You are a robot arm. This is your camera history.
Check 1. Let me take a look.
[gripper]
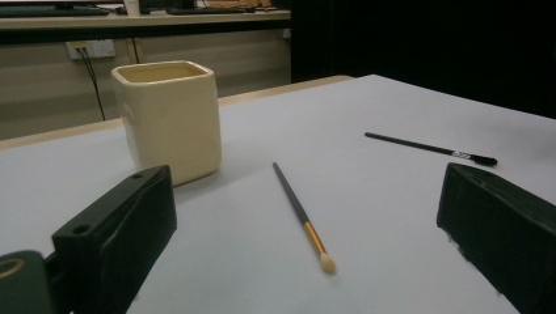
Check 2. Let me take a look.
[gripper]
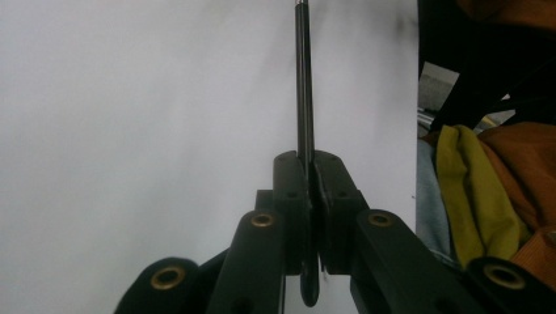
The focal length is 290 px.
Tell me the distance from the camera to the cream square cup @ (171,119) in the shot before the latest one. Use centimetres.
25.5 cm

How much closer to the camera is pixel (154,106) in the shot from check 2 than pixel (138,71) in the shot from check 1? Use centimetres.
9.0 cm

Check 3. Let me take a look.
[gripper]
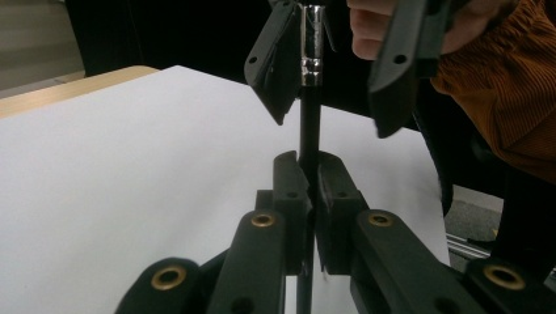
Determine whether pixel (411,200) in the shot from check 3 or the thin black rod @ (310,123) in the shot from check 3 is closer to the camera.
the thin black rod @ (310,123) in the shot from check 3

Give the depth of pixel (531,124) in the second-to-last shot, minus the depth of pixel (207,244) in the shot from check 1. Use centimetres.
13.9 cm

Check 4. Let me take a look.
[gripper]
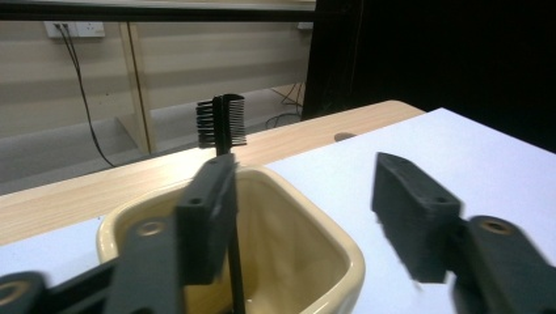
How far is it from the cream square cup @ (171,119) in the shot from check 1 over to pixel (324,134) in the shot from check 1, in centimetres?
22.7 cm

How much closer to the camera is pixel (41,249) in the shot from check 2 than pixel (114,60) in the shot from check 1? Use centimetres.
114.8 cm

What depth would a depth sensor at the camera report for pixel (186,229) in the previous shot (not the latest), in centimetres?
23.4 cm

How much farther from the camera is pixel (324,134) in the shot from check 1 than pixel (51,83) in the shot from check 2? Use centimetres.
21.8 cm

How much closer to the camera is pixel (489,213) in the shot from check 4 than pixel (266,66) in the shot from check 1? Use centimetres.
155.5 cm

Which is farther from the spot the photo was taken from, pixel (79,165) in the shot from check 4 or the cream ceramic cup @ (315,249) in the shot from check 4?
pixel (79,165) in the shot from check 4

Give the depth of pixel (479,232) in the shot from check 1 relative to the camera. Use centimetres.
7.4 cm

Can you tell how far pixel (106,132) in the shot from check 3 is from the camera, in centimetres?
33.7 cm

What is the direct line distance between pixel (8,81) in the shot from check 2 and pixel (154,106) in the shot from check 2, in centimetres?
9.3 cm

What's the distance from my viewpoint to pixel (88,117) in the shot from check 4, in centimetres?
115.2 cm

